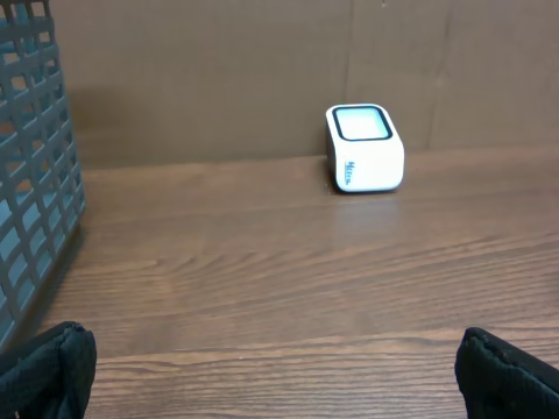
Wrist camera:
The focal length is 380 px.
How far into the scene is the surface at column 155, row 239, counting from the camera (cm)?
about 42.8 centimeters

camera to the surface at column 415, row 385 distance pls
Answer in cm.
about 26.7 centimeters

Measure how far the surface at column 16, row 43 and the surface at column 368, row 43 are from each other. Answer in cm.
about 44.2 centimeters

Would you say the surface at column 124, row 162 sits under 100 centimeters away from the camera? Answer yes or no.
yes

